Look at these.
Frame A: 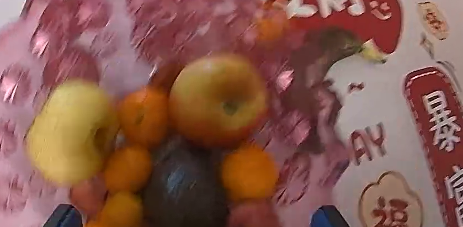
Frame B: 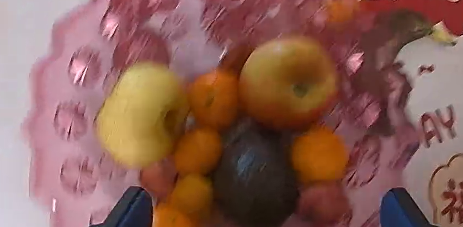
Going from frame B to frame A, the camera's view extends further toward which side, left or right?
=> right
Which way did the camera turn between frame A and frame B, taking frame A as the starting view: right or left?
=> left
